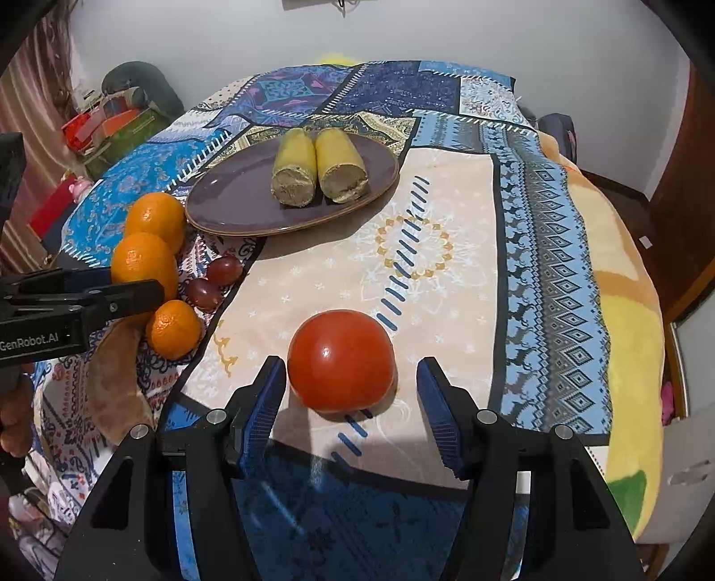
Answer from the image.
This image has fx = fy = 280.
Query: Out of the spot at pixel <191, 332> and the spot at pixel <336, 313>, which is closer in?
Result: The spot at pixel <336, 313>.
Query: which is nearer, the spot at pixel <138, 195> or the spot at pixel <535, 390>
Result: The spot at pixel <535, 390>.
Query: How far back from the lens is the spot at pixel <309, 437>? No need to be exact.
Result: Around 5 inches.
